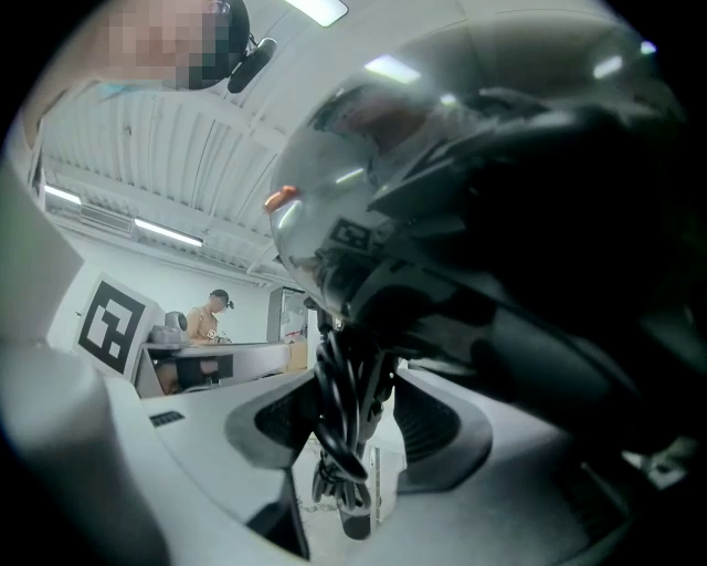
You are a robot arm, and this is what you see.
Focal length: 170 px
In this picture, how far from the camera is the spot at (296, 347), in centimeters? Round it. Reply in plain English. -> The spot at (296, 347) appears at a camera distance of 162 cm.
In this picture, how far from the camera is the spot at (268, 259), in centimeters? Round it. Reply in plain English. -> The spot at (268, 259) appears at a camera distance of 282 cm.
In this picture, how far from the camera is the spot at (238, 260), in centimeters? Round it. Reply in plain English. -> The spot at (238, 260) appears at a camera distance of 314 cm.
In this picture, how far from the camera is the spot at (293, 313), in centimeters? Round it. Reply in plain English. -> The spot at (293, 313) appears at a camera distance of 237 cm.
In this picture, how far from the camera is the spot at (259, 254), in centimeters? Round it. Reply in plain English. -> The spot at (259, 254) appears at a camera distance of 266 cm.
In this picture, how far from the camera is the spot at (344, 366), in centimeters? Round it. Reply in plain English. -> The spot at (344, 366) appears at a camera distance of 9 cm.
